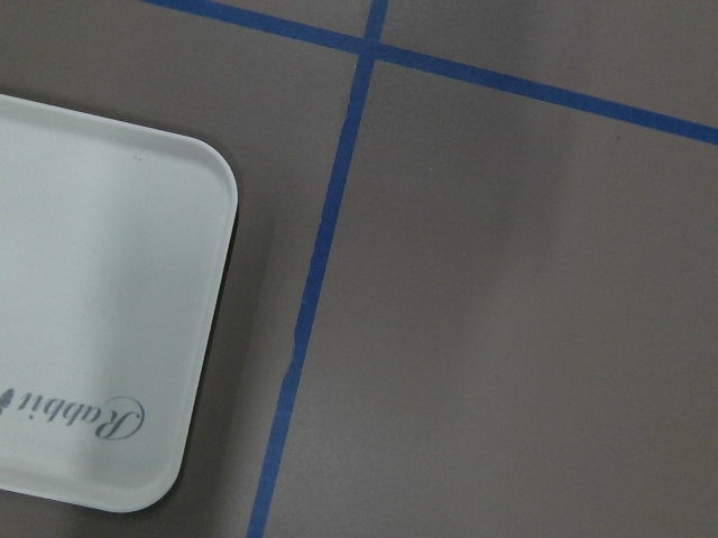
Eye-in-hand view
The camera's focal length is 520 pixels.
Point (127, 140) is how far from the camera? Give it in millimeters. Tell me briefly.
Roughly 306 mm from the viewpoint.
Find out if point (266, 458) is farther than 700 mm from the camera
no
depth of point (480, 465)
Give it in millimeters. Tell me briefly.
Maybe 319 mm.
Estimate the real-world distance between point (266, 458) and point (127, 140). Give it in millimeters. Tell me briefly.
Roughly 208 mm.
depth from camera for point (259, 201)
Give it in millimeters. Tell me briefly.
Point (259, 201) sits about 311 mm away.
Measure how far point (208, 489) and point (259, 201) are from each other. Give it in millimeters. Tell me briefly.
Approximately 177 mm.
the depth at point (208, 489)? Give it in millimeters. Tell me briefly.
The depth is 314 mm.
